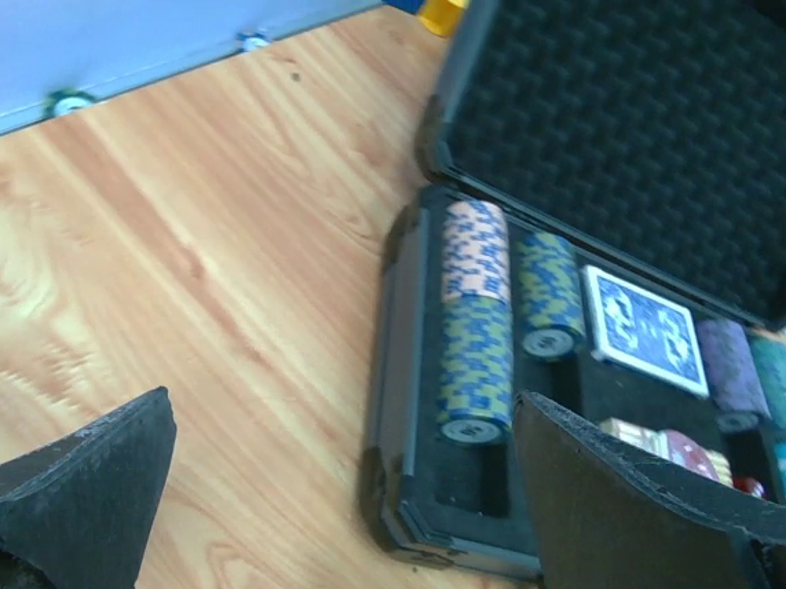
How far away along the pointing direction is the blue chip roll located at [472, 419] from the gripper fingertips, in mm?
Estimated 63 millimetres.
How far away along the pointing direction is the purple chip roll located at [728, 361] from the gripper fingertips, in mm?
Estimated 151 millimetres.
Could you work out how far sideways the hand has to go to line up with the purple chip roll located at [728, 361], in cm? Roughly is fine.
Around 25 centimetres to the right.
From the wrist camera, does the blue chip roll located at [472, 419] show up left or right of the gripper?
Right, as far as I can tell.
